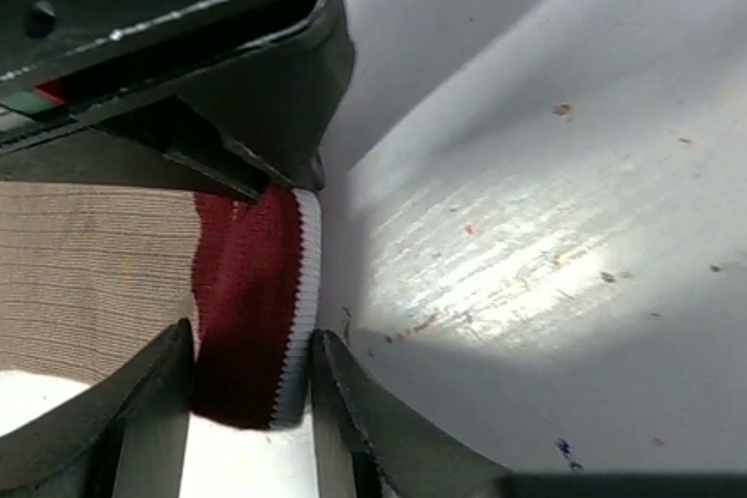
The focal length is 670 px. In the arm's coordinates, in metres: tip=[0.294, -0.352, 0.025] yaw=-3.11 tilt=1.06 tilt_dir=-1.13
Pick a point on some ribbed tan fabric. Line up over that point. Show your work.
Ribbed tan fabric: pixel (53, 279)
Spot straight below the gripper: (251, 342)
Error right in the picture ≈ -0.091 m
Error up in the picture ≈ 0.014 m
Picture right, in the arm's axes = (cos(yaw), sin(yaw)) = (cos(-3.11), sin(-3.11)) = (-1.000, -0.032)
Picture up, in the arm's axes = (-sin(yaw), cos(yaw)) = (0.032, -1.000)
Move = error right × picture right + error up × picture up = -0.091 × (-1.000, -0.032) + 0.014 × (0.032, -1.000) = (0.091, -0.011) m
Goal = tip + move = (0.294, -0.352) + (0.091, -0.011) = (0.385, -0.363) m
Length of the move = √(0.091² + (-0.011)²) = 0.092 m
Lined up to begin with (within 0.02 m)? 0.092 ≥ 0.02, so no
